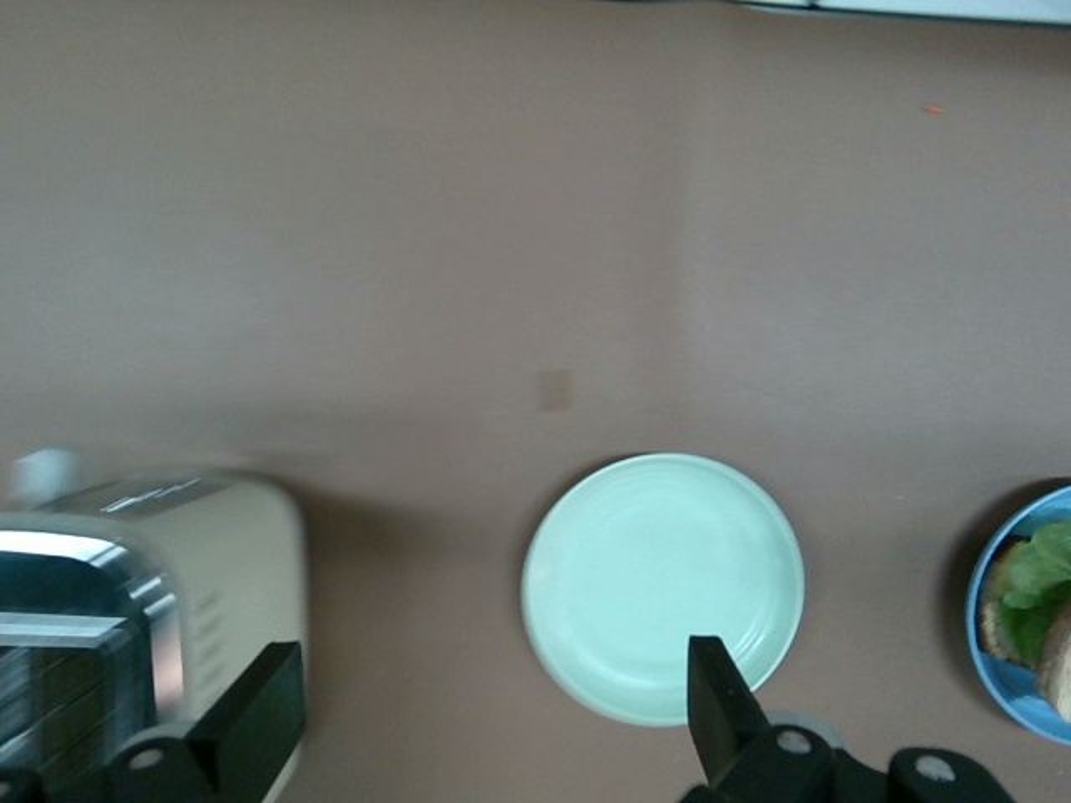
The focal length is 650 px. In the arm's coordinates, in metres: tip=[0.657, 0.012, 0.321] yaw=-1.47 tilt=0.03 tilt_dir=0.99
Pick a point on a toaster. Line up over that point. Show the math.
Toaster: at (146, 586)
Where the gripper would land: (538, 462)
Gap right in the image ≈ -0.182 m
Gap up in the image ≈ -0.029 m
Image right, in the arm's axes = (cos(yaw), sin(yaw)) = (cos(-1.47), sin(-1.47)) = (0.101, -0.995)
Image up, in the arm's axes = (-sin(yaw), cos(yaw)) = (0.995, 0.101)
Move = gap right × image right + gap up × image up = -0.182 × (0.101, -0.995) + (-0.029) × (0.995, 0.101) = (-0.047, 0.178) m
Goal = tip + move = (0.657, 0.012) + (-0.047, 0.178) = (0.610, 0.190) m
Length of the move = √((-0.047)² + 0.178²) = 0.184 m
Lined up to begin with (within 0.02 m)? 0.184 ≥ 0.02, so no
